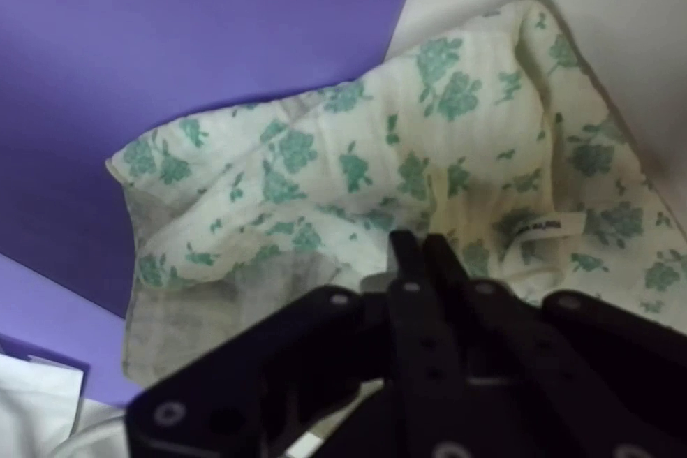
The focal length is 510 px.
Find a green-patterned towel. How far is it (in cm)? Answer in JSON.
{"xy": [465, 146], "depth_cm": 17.7}
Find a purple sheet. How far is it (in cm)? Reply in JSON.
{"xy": [49, 52], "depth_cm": 19.1}
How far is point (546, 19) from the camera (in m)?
0.167
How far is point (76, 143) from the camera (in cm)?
20.5
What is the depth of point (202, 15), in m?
0.182
